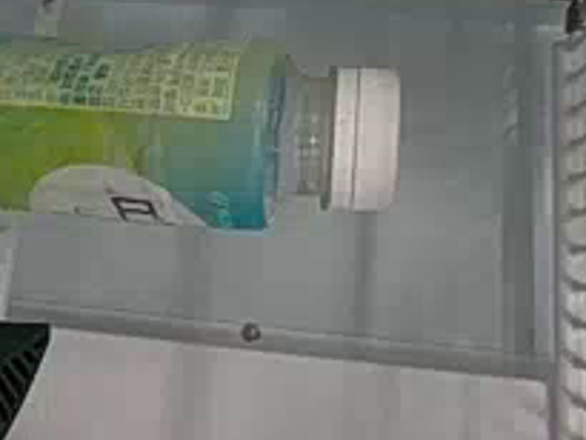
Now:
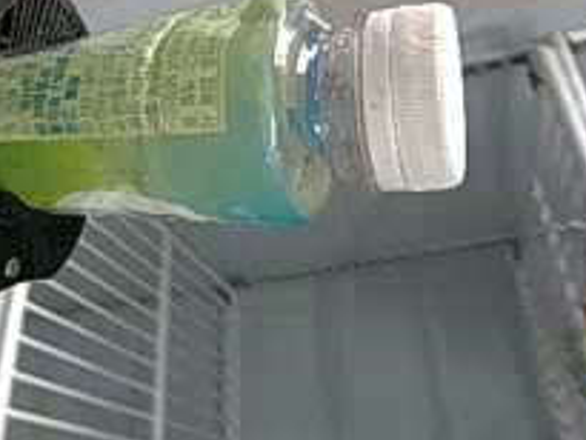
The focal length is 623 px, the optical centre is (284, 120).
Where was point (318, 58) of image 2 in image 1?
moved
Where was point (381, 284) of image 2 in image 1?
[321, 26]
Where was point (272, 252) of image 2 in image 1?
out of view
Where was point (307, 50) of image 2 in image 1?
moved
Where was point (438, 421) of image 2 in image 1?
[359, 258]
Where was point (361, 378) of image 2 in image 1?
hidden
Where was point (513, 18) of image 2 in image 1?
out of view
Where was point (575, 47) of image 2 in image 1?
out of view
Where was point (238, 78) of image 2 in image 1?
moved
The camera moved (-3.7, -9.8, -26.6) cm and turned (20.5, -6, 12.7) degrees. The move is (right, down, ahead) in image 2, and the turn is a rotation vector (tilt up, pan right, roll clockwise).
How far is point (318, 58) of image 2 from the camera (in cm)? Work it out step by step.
In image 1: it moved, so can't triangulate
Depth ≈ 12.5 cm
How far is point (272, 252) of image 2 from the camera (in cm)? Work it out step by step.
In image 1: out of view, so can't triangulate
Depth ≈ 57.0 cm
